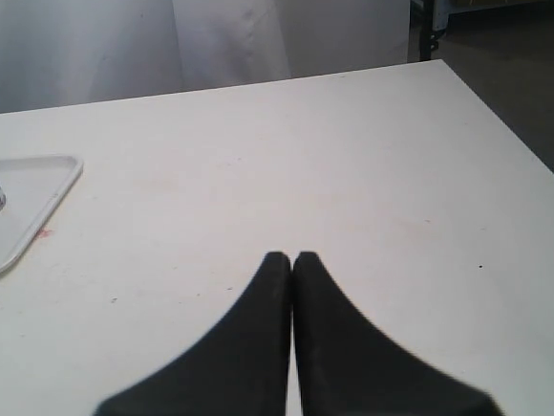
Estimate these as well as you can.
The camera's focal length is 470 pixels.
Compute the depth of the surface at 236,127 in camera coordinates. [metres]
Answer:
0.580 m
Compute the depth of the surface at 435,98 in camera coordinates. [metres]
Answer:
0.589 m
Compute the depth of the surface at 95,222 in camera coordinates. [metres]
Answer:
0.452 m
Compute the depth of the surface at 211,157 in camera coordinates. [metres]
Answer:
0.529 m
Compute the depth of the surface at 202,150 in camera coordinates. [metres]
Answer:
0.543 m
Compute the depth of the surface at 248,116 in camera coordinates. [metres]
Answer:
0.603 m
